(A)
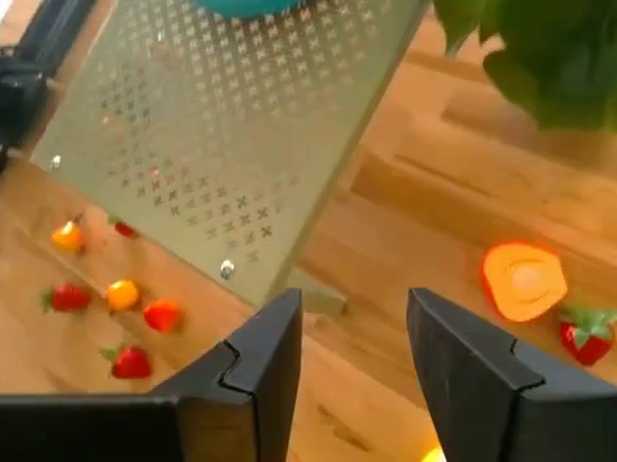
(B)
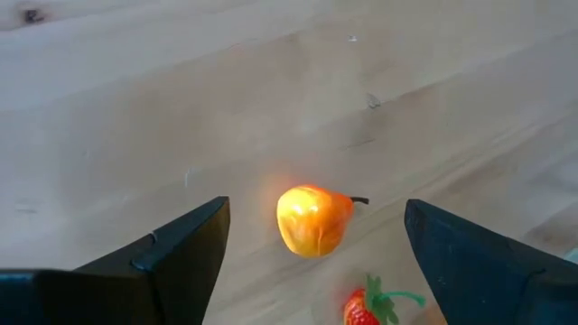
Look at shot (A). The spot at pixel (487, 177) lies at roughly 13.2 inches from the camera.
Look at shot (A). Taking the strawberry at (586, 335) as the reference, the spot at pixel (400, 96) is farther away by 4.5 inches.
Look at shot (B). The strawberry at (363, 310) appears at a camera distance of 6.1 inches.
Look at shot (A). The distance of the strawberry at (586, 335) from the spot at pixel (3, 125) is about 27.2 inches.
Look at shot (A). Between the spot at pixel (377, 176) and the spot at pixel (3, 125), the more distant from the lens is the spot at pixel (3, 125).
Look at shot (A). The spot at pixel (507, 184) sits 12.9 inches from the camera.
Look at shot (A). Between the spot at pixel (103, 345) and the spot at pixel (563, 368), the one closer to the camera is the spot at pixel (563, 368).
